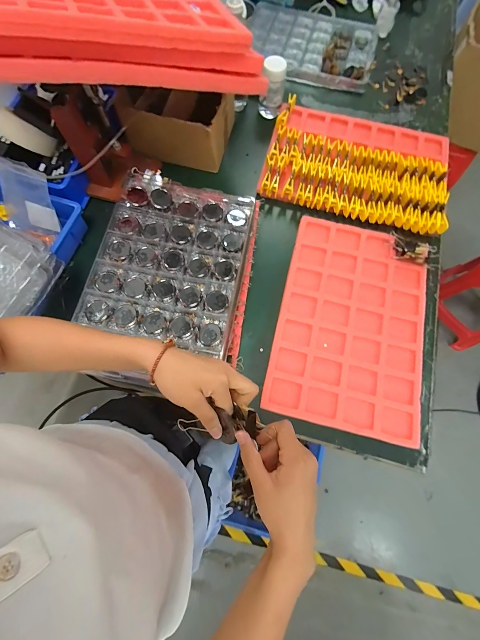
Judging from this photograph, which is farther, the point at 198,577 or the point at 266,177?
the point at 198,577

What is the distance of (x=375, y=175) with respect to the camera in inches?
29.22

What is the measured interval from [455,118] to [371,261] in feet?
3.12

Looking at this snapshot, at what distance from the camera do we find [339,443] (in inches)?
23.28

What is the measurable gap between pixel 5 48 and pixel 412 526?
6.366 feet

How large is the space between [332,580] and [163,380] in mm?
1508

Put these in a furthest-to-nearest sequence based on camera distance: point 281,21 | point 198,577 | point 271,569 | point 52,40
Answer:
point 198,577 → point 281,21 → point 52,40 → point 271,569

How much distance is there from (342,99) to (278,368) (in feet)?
3.06

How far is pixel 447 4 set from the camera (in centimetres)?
107.9

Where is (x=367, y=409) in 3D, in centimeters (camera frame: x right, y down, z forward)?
(26.8, 18.9, 58.8)

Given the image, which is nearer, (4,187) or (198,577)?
(4,187)

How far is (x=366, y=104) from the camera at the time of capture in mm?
916

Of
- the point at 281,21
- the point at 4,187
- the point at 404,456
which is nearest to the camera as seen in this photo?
the point at 404,456

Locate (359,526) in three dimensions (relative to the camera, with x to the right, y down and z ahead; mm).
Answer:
(545, 941, 1277)

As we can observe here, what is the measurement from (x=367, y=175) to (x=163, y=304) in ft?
2.06

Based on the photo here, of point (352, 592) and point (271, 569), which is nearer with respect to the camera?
point (271, 569)

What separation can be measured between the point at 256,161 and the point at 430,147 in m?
0.51

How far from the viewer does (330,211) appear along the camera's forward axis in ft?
2.48

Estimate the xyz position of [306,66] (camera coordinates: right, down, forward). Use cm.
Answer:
(21.9, -83.6, 92.5)

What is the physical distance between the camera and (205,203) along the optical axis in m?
0.65

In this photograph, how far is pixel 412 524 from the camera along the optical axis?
126.8cm

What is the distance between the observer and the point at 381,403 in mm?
593

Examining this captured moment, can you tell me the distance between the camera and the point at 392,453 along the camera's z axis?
58.4 cm
